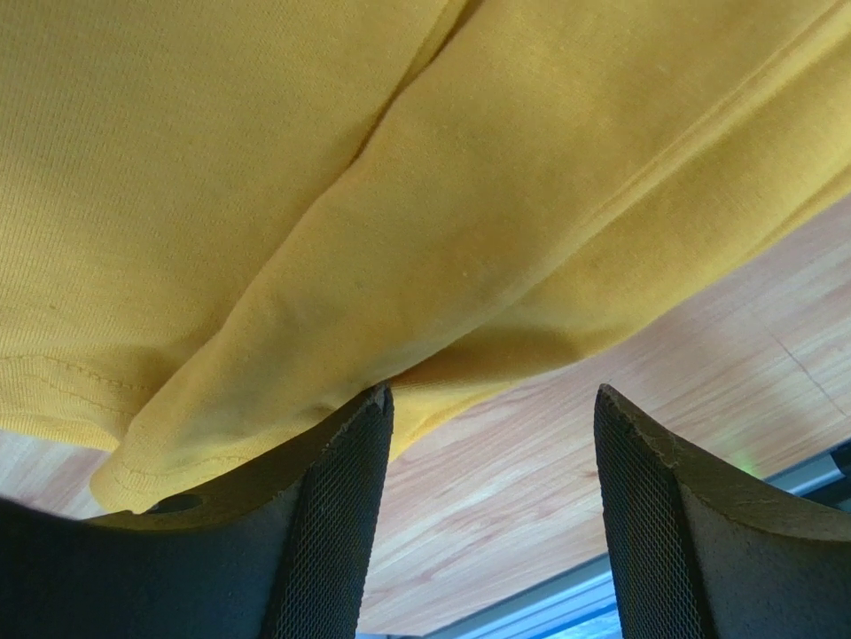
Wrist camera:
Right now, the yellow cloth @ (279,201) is 7 centimetres from the gripper tips.
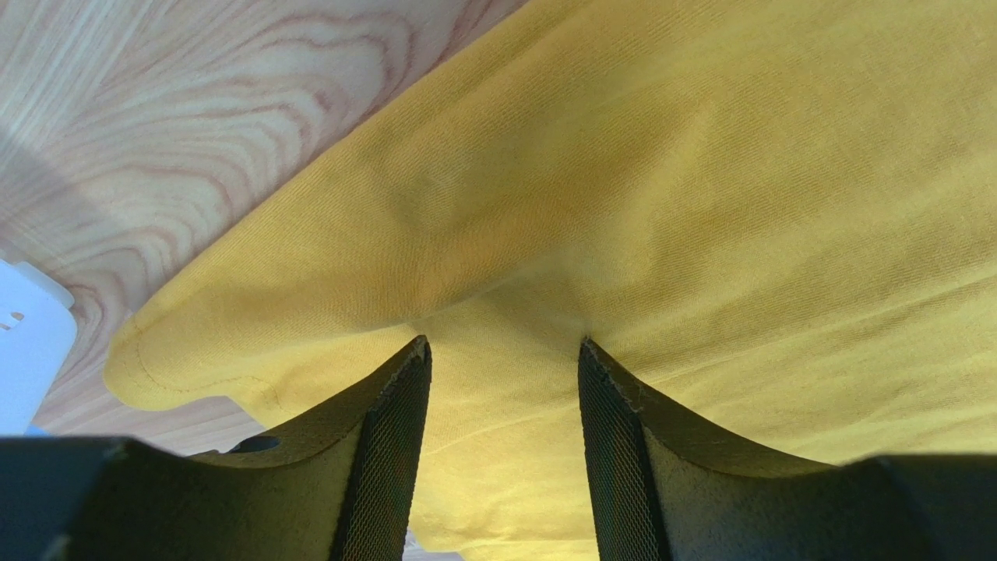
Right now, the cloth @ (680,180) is 7 centimetres from the gripper tips.
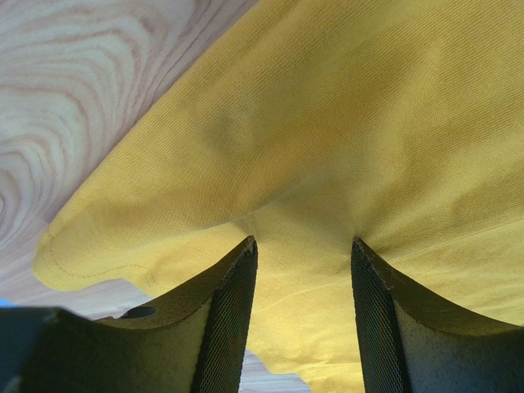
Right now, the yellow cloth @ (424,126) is 7 centimetres from the gripper tips.
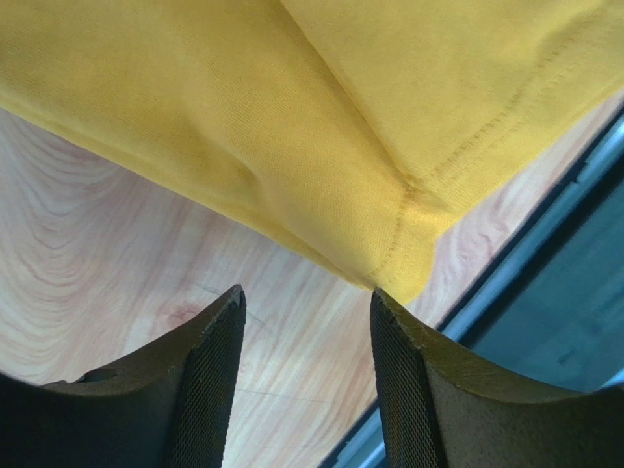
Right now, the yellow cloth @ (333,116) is 6 centimetres from the gripper tips.
